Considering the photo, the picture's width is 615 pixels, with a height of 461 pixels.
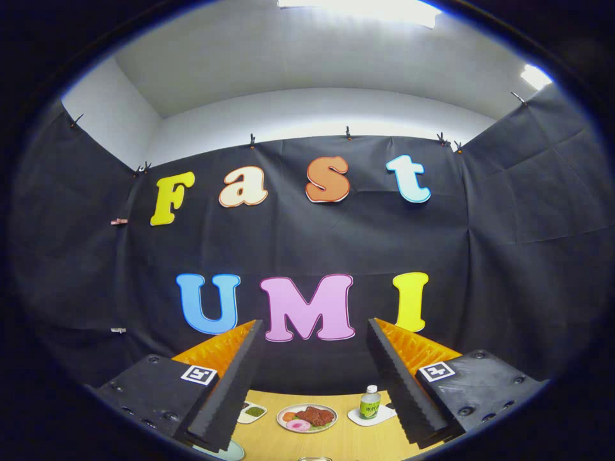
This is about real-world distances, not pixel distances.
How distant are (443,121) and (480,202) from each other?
1.045m

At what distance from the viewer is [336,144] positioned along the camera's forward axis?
90.9 centimetres

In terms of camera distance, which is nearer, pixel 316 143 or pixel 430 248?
pixel 430 248

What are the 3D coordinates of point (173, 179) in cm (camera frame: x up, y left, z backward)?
(31.1, 70.2, -90.6)

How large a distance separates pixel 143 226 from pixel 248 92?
1.467 metres

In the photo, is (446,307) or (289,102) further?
(289,102)

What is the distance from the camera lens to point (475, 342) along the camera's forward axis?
0.584 metres

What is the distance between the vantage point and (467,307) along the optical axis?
700 millimetres

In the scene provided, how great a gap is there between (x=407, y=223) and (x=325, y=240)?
35.6 cm

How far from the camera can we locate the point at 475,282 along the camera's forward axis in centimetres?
70.2

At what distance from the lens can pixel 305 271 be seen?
30.43 inches

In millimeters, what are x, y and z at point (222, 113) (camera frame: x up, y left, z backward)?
(1065, 680, -1316)

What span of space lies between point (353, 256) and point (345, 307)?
225 millimetres

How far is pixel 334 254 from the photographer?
2.569 ft

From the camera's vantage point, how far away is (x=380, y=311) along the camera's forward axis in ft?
2.373

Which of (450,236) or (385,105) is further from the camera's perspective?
(385,105)

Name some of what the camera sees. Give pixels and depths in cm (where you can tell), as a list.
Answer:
- wooden table (280,442)
- green-labelled bottle (370,403)
- pale plate (227,452)
- black cloth wall (312,243): 79.4 cm

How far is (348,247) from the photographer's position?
2.584ft
